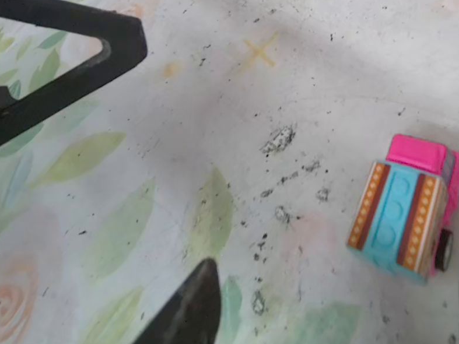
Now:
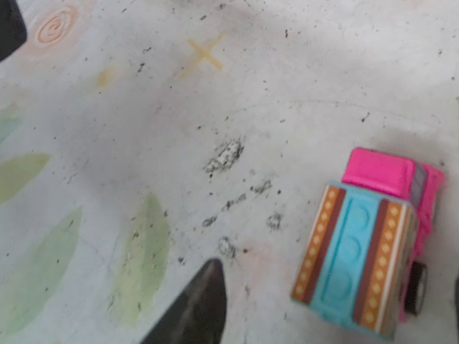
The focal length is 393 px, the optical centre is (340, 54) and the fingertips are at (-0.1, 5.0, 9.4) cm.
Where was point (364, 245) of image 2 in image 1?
[405, 207]
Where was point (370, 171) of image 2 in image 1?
[409, 152]
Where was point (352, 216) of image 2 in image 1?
[396, 185]
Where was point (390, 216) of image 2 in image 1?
[426, 186]
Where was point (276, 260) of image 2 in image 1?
[325, 225]
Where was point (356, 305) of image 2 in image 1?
[399, 252]
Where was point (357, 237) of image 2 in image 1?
[399, 201]
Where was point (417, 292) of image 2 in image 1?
[444, 254]
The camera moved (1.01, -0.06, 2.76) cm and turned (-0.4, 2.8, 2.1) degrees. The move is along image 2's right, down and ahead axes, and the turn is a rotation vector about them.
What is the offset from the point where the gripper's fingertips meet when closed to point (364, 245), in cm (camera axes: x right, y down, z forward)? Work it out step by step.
In image 1: (405, 207)
Lens distortion: small
Without the rotation = (405, 207) rotated by (0.4, -2.8, -2.1) degrees = (391, 201)
Parallax in y = 201 - 245 = -44 px
Pixels from centre = 201 - 54 = 147 px
Depth = (focal length * move down - pixels from centre * move ahead) / parallax = (393 * (-0.06) - 147 * 2.76) / (-44) = (-23.58 - 405.72) / (-44) = -429.3 / (-44) = 9.8 cm
Right of the camera: about 0.6 cm
Down from the camera: about 4.4 cm
Offset = (right, down, depth) - fingertips = (0.6, 4.4, 9.8) - (-0.1, 5.0, 9.4) = (0.7, -0.6, 0.4) cm
Between the fingers? maybe
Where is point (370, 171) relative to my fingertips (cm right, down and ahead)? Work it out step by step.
In image 1: (409, 152)
Lens distortion: small
Without the rotation = (409, 152) rotated by (0.4, -2.8, -2.1) degrees = (393, 146)
Parallax in y = 146 - 171 = -25 px
Pixels from centre = 146 - 54 = 92 px
Depth = (focal length * move down - pixels from centre * move ahead) / parallax = (393 * (-0.06) - 92 * 2.76) / (-25) = (-23.58 - 253.92) / (-25) = -277.5 / (-25) = 11.1 cm
Right of the camera: about 0.8 cm
Down from the camera: about 3.1 cm
Offset = (right, down, depth) - fingertips = (0.8, 3.1, 11.1) - (-0.1, 5.0, 9.4) = (0.9, -1.9, 1.7) cm
Between the fingers? no
